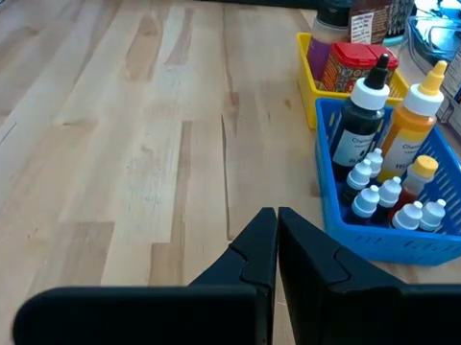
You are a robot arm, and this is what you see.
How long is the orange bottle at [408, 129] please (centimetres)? 11.0
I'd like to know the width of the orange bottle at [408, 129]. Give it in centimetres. 3.4
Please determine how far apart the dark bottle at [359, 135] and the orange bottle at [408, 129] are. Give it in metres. 0.040
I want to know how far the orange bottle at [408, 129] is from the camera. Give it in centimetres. 25.7
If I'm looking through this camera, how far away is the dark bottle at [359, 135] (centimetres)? 26.0
